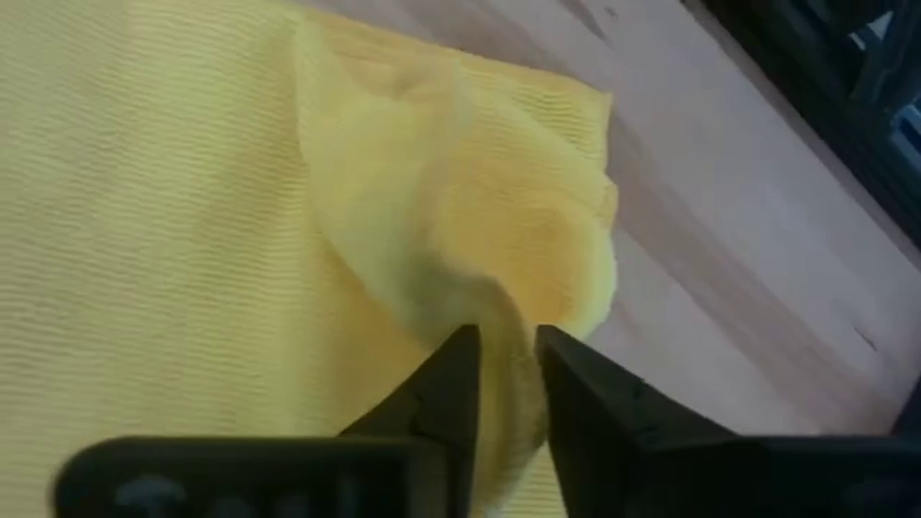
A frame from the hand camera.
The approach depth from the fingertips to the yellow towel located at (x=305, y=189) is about 3.5 centimeters.
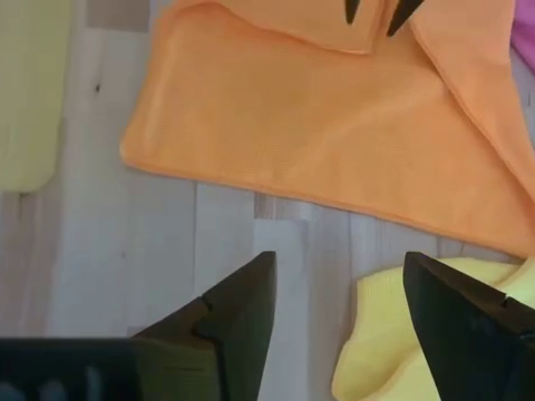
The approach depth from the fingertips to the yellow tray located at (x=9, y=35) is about 19.4 centimeters.
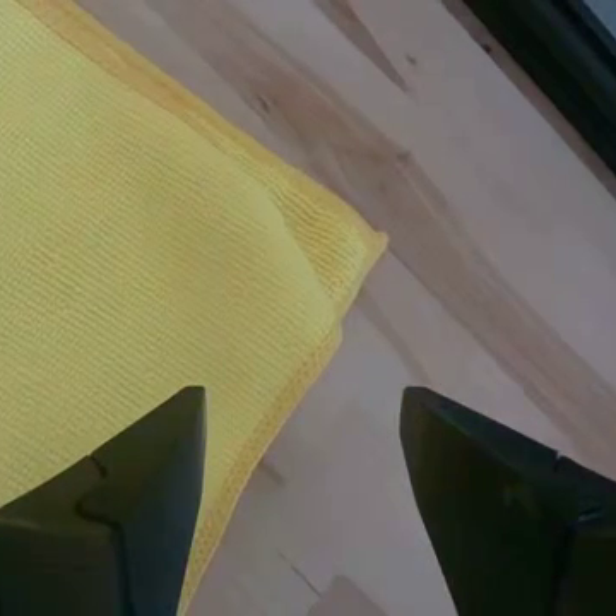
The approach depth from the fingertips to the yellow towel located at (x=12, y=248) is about 5.2 centimeters.
